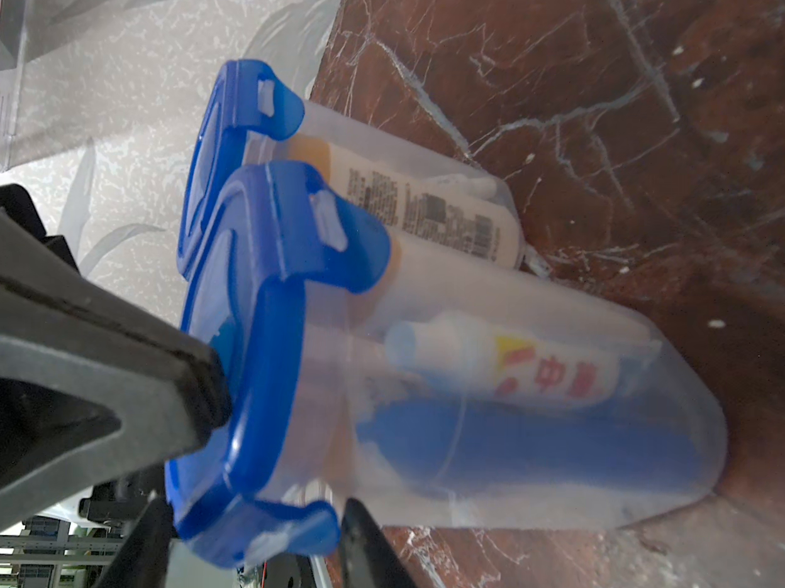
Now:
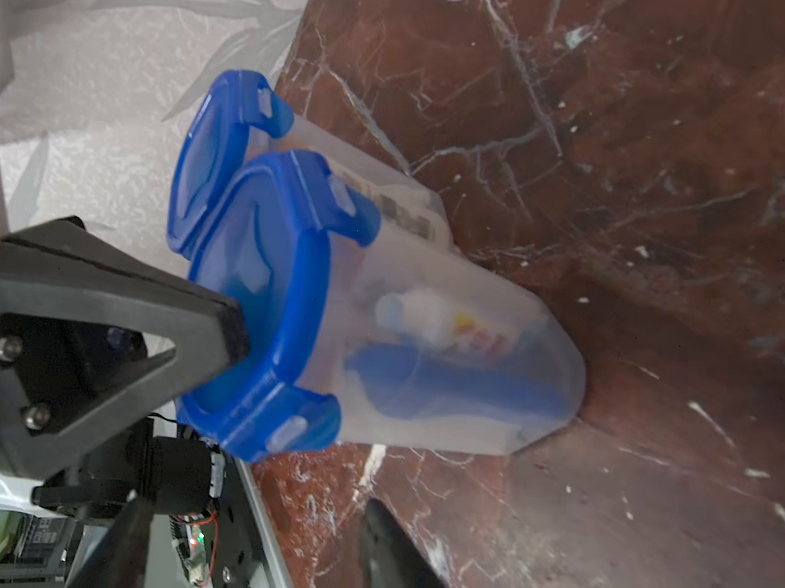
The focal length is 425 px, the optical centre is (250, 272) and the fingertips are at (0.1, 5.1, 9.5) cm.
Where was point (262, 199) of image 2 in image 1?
[239, 228]
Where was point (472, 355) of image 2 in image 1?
[545, 397]
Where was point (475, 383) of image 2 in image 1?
[555, 441]
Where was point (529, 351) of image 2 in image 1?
[636, 392]
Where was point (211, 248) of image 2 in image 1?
[202, 278]
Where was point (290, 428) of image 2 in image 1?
[267, 543]
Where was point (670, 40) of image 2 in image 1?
out of view
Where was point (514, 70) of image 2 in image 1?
[606, 11]
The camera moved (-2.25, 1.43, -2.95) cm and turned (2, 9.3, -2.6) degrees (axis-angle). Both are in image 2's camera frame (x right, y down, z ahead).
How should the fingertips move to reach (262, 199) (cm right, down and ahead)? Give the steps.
In image 1: (239, 228)
Lens distortion: small
Without the rotation = (239, 228) rotated by (-2, -9.3, 2.6) degrees = (171, 240)
Disparity in x = 171 - 262 = -91 px
Pixels from centre = 171 - 250 = -79 px
Depth = (focal length * move right - pixels from centre * move ahead) / disparity = (425 * (-2.25) - (-79) * (-2.95)) / (-91) = (-956.25 - 233.05) / (-91) = -1189.3 / (-91) = 13.1 cm
Right of the camera ≈ 0.4 cm
Down from the camera ≈ -2.1 cm
From the fingertips = (right, down, depth) - fingertips = (0.4, -2.1, 13.1) - (0.1, 5.1, 9.5) = (0.3, -7.2, 3.6) cm
Between the fingers? no
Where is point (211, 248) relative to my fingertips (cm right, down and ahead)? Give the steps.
In image 1: (202, 278)
Lens distortion: small
Without the rotation = (202, 278) rotated by (-2, -9.3, 2.6) degrees = (130, 289)
Disparity in x = 130 - 211 = -81 px
Pixels from centre = 130 - 250 = -120 px
Depth = (focal length * move right - pixels from centre * move ahead) / disparity = (425 * (-2.25) - (-120) * (-2.95)) / (-81) = (-956.25 - 354) / (-81) = -1310.25 / (-81) = 16.2 cm
Right of the camera = (x - centre x) * depth / focal length = (211 - 250) * 16.2 / 425 = -1.5 cm
Down from the camera = (y - centre y) * depth / focal length = (248 - 272) * 16.2 / 425 = -0.9 cm
From the fingertips = (right, down, depth) - fingertips = (-1.5, -0.9, 16.2) - (0.1, 5.1, 9.5) = (-1.6, -6.0, 6.7) cm
Between the fingers? no
